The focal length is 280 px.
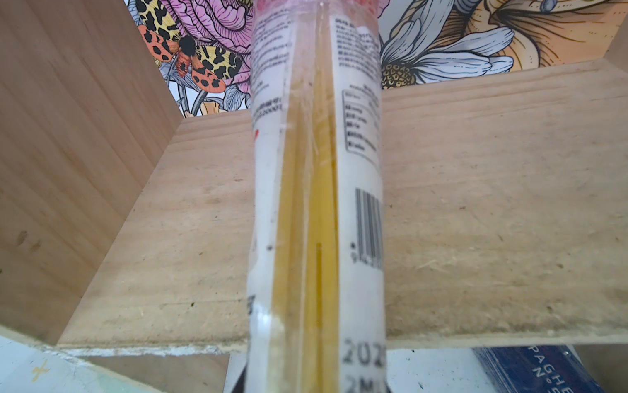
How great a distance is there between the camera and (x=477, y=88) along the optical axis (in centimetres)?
23.1

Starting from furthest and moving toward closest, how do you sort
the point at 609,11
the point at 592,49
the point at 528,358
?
the point at 592,49
the point at 609,11
the point at 528,358

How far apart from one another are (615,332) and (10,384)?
58.7cm

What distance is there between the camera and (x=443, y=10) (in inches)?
13.31

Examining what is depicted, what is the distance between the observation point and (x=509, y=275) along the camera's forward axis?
0.425 ft

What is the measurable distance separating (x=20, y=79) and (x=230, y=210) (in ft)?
0.39

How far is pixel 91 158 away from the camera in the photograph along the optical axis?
0.556 feet

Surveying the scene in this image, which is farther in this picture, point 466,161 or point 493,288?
point 466,161

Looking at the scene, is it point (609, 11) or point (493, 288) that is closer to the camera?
point (493, 288)

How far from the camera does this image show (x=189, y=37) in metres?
0.40

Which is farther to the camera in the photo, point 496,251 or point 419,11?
point 419,11

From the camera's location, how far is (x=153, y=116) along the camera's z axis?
22.9 centimetres

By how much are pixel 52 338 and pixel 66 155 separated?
0.298ft

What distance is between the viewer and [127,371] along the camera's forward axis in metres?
0.18

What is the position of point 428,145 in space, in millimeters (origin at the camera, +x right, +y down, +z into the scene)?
(80, -33, 196)

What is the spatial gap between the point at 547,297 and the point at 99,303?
22.3 centimetres

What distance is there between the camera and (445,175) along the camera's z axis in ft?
0.57

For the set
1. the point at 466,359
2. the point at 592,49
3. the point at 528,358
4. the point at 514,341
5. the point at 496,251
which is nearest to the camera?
the point at 514,341

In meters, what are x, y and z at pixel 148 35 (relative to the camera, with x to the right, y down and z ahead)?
(-0.244, -0.221, 0.408)

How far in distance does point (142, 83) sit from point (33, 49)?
0.08 metres

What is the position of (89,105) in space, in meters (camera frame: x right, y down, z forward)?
(-0.140, -0.053, 0.172)

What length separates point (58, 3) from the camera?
6.24 inches

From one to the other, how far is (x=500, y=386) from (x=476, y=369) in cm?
2.9
